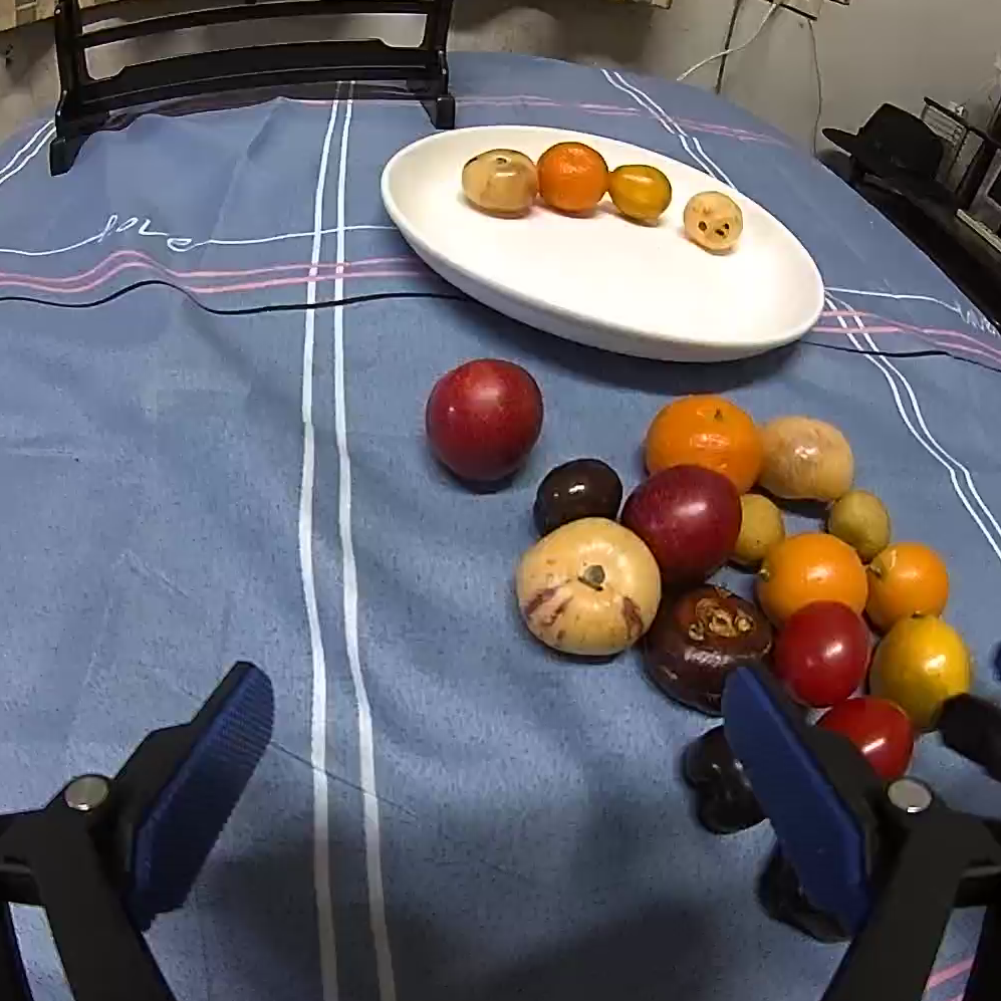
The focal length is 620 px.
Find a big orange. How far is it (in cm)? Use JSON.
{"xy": [710, 433], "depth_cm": 20.9}
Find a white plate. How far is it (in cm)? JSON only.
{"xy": [609, 283], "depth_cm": 30.9}
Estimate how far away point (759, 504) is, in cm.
20.4
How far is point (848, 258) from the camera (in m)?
0.391
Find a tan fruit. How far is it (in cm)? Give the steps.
Location: (587, 586)
Edges: (525, 622), (652, 558)
Apparent span = sqrt((652 - 525)^2 + (622 - 558)^2) = 142 px
Actual span: about 4.1 cm
Depth = focal length * actual span / apparent span = 620 * 4.1 / 142 = 17.9 cm
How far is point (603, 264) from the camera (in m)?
0.322
